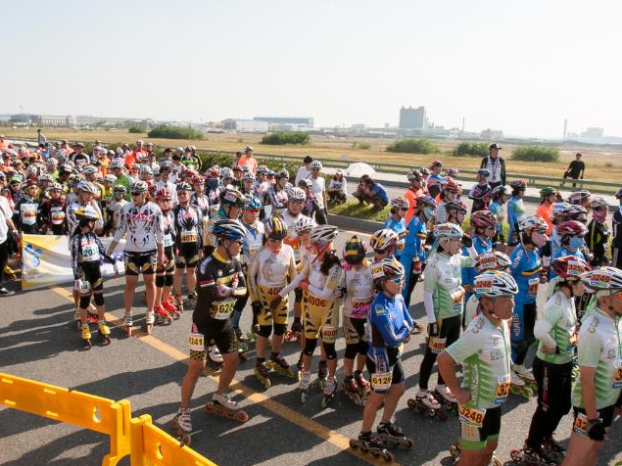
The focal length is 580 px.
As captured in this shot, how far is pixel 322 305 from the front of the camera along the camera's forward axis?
273 inches

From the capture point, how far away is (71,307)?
34.1 feet

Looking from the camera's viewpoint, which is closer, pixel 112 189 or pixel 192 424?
pixel 192 424

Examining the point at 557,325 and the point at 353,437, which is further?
the point at 353,437

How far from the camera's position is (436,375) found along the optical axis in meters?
7.51

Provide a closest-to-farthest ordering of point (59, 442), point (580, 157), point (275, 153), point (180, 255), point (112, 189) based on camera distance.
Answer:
point (59, 442) → point (180, 255) → point (112, 189) → point (580, 157) → point (275, 153)

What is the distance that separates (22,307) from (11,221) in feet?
5.51

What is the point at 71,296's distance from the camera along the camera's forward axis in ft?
36.3

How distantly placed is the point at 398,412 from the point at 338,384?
99 cm

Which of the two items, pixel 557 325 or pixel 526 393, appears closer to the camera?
pixel 557 325

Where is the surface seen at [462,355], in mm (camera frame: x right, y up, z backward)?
(1189, -971, -4606)

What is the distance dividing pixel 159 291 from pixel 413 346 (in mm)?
4472

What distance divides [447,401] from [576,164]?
61.6 ft

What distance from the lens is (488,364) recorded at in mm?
4550

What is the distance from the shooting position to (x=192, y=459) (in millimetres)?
3930

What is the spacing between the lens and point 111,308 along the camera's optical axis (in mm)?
10543

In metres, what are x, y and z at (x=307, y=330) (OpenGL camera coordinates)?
(-0.06, -1.20, -7.15)

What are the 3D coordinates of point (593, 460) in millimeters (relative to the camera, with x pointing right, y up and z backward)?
(2341, -1899, -4882)

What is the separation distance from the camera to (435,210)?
972 centimetres

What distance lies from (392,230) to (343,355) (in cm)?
244

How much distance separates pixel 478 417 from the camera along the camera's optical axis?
4.56 m

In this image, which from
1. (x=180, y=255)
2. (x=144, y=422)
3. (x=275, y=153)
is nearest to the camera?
(x=144, y=422)

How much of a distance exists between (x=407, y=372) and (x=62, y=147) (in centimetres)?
2342
